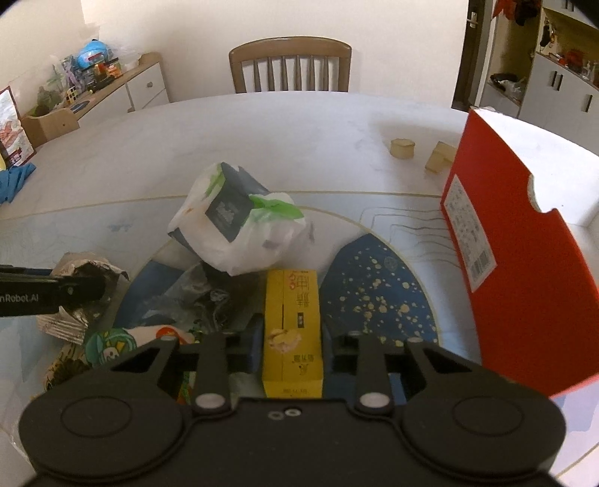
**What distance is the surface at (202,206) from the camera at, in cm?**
~20.6 cm.

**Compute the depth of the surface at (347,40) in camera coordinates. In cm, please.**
~84.0 cm.

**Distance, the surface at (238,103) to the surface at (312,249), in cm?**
~34.4 cm.

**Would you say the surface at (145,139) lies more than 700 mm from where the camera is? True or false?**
False.

